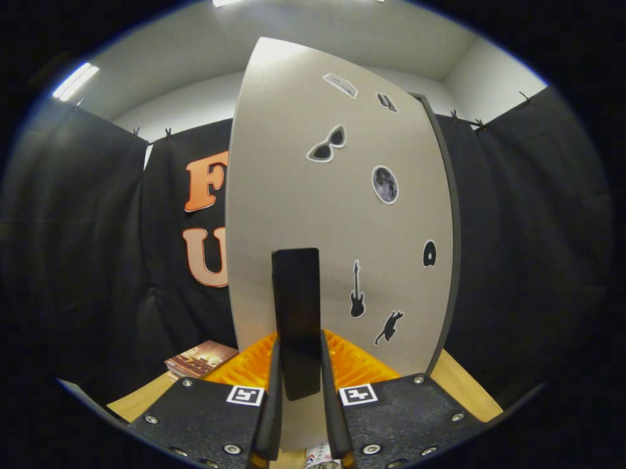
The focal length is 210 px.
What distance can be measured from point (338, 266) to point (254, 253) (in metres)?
0.079

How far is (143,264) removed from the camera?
2.652 feet

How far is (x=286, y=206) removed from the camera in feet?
0.548

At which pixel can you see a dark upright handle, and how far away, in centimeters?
(297,319), 13.5 centimeters

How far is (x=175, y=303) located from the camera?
829mm

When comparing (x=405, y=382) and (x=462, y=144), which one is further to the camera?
(x=462, y=144)

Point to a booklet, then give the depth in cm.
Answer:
[199, 359], 50.9 cm

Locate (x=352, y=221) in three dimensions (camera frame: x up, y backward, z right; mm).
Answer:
(14, -202, 38)

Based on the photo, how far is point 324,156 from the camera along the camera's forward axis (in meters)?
0.190

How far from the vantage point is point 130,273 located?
2.424 ft

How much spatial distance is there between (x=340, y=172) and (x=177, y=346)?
1170 millimetres

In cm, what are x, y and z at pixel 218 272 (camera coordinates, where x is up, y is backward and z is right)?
(-18.4, -83.5, -40.1)

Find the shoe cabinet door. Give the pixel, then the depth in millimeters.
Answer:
(332, 215), 191 millimeters

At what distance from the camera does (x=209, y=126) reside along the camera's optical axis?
895 mm

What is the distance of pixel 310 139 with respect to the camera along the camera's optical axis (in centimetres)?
18.2

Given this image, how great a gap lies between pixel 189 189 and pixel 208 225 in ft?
0.799

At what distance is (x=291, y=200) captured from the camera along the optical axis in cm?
17.0

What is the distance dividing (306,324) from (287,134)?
17.9 cm

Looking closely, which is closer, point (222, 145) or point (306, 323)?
point (306, 323)

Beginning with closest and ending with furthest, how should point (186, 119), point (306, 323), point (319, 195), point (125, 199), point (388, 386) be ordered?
1. point (388, 386)
2. point (306, 323)
3. point (319, 195)
4. point (125, 199)
5. point (186, 119)

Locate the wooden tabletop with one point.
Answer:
(143, 400)
